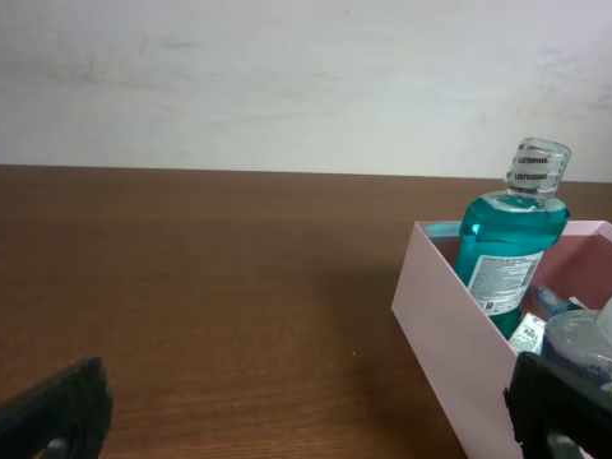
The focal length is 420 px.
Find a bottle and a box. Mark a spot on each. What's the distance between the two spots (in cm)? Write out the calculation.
Bottle: pixel (514, 221), depth ≈ 27.8 cm
Box: pixel (597, 263), depth ≈ 38.1 cm
Difference across the image ≈ 13.3 cm
Depth difference = 38.1 − 27.8 = 10.3 cm
Straight-line distance = √(difference across the image² + depth difference²) = √(13.3² + 10.3²) = 16.8 cm
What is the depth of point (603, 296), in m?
0.378
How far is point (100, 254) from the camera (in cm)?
40.7
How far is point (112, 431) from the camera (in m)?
0.253
